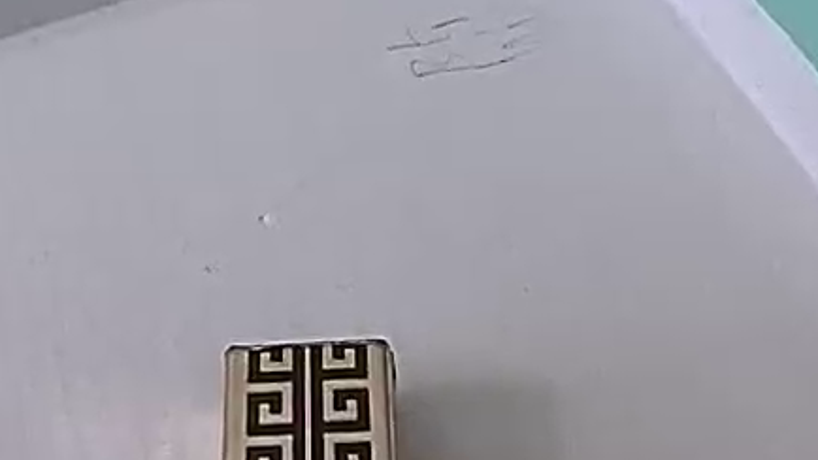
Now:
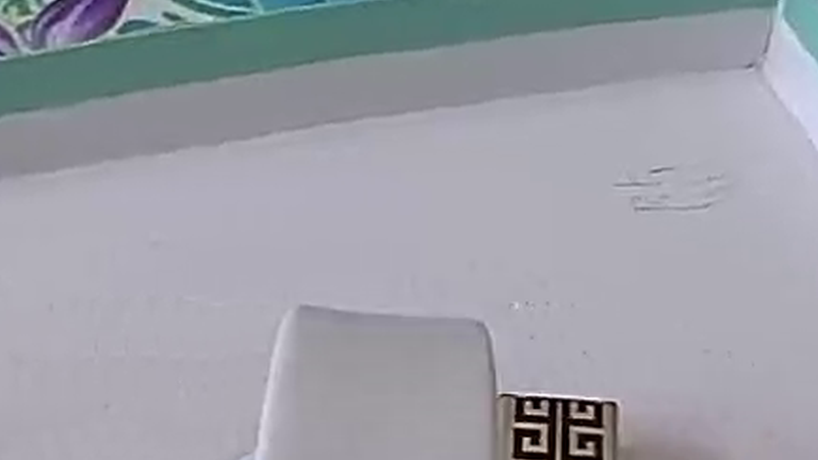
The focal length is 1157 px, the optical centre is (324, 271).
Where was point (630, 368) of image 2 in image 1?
[408, 293]
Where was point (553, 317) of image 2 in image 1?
[312, 230]
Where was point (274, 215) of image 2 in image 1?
out of view
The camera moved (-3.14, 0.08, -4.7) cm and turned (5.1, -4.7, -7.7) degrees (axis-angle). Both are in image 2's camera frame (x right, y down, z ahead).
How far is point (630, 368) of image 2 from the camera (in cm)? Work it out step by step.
In image 1: (408, 293)
Lens distortion: small
Corrected for the turn = (408, 293) rotated by (-5.1, 4.7, 7.7) degrees = (494, 415)
Disparity in x = 494 - 630 = -136 px
Pixels from centre = 494 - 324 = 170 px
Depth = (focal length * move right - pixels from centre * move ahead) / disparity = (1157 * (-3.14) - 170 * (-4.7)) / (-136) = (-3632.98 - (-799)) / (-136) = -2833.98 / (-136) = 20.8 cm
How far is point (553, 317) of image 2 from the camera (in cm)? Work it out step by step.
In image 1: (312, 230)
Lens distortion: small
Corrected for the turn = (312, 230) rotated by (-5.1, 4.7, 7.7) degrees = (406, 338)
Disparity in x = 406 - 553 = -147 px
Pixels from centre = 406 - 324 = 82 px
Depth = (focal length * move right - pixels from centre * move ahead) / disparity = (1157 * (-3.14) - 82 * (-4.7)) / (-147) = (-3632.98 - (-385.4)) / (-147) = -3247.58 / (-147) = 22.1 cm
